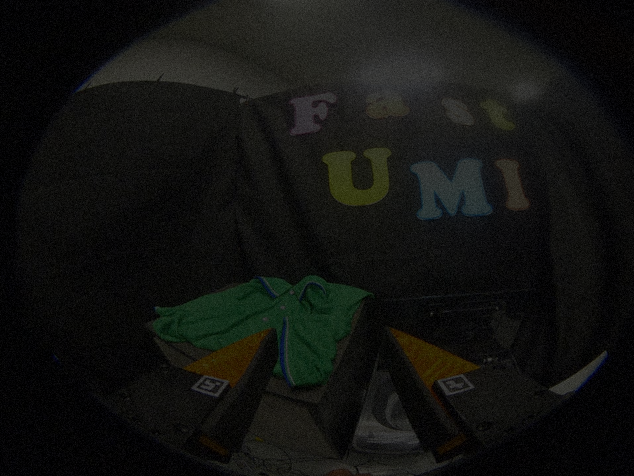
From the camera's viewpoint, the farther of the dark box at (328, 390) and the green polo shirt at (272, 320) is the green polo shirt.
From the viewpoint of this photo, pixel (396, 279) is 35 in away.
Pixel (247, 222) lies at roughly 40 in from the camera.
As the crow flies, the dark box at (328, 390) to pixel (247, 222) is 37 in.
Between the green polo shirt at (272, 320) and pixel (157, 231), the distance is 27 in.
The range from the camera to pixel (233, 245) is 39 in.
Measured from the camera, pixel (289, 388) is 7 in away.
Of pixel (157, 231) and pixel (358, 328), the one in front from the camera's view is pixel (358, 328).
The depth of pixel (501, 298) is 12 in.
